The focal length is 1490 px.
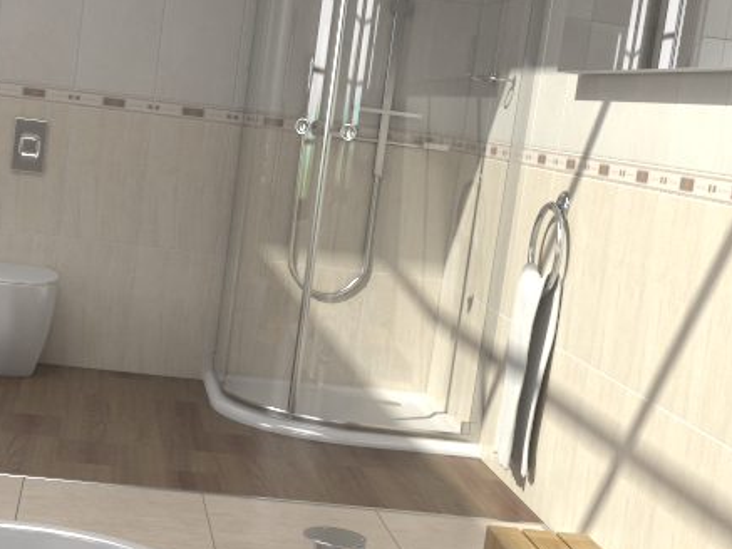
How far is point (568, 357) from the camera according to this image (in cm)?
433

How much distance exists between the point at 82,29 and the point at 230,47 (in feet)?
1.84

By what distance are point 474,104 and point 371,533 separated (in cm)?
164

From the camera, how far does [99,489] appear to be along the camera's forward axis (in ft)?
13.3

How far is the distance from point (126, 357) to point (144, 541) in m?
2.20

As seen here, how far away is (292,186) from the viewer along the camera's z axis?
16.6 ft

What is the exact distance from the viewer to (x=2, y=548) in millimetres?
3542

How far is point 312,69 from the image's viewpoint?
5001 millimetres

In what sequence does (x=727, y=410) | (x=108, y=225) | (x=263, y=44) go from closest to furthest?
1. (x=727, y=410)
2. (x=263, y=44)
3. (x=108, y=225)

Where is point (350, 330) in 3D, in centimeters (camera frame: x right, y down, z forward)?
(-5, 19, 502)

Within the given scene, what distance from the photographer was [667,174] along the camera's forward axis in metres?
3.76

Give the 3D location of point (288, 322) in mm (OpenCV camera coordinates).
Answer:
(-265, 164, 5072)

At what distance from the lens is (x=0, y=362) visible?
5.32 metres

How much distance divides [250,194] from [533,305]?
1253 millimetres

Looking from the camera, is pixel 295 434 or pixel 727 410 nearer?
pixel 727 410

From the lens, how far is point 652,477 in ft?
11.9

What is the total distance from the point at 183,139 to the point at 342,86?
975mm

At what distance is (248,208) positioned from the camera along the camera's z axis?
5.26 meters

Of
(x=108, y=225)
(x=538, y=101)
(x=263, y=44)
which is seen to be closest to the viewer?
(x=538, y=101)

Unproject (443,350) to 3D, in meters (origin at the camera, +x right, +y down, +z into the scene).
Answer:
(0.26, 0.26, 5.08)

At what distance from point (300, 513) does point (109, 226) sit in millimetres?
1981

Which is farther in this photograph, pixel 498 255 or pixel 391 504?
pixel 498 255
